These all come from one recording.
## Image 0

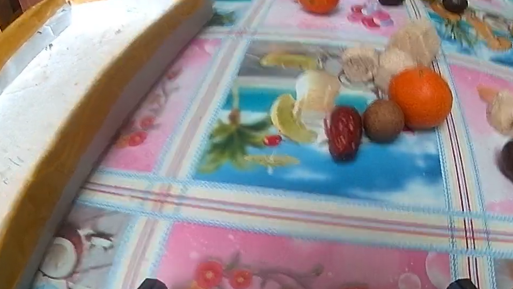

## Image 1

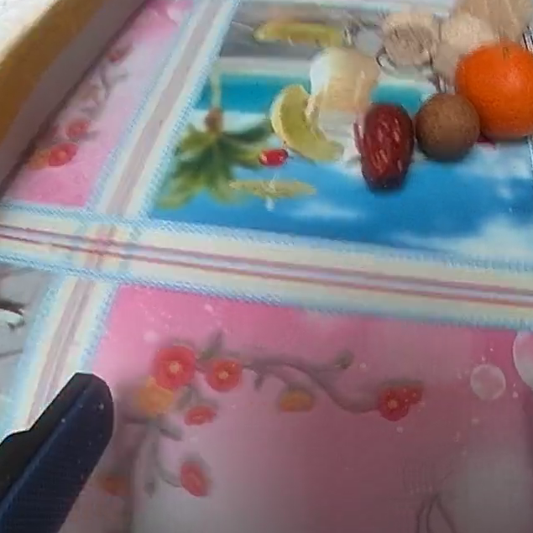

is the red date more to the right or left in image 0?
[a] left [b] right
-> [b] right
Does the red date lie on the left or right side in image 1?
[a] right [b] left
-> [a] right
